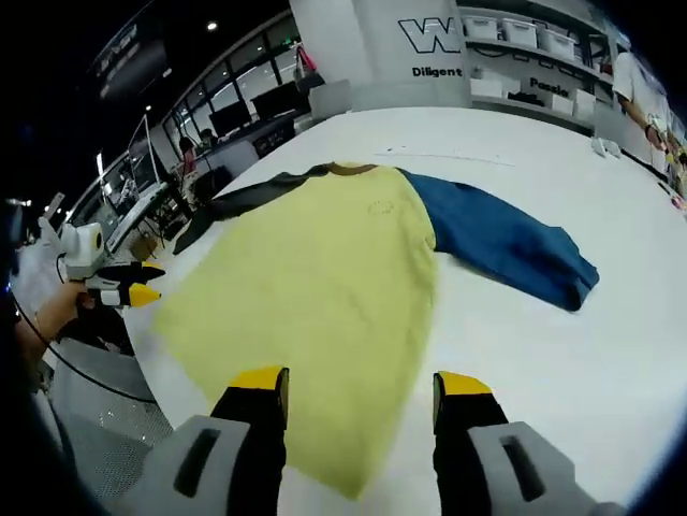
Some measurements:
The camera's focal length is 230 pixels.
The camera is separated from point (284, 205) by thirty-six centimetres.
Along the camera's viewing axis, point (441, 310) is eighteen centimetres out.
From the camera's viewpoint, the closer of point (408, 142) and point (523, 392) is point (523, 392).
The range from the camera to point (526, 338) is fourteen centimetres.
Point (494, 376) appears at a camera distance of thirteen centimetres.
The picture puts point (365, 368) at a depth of sixteen centimetres.
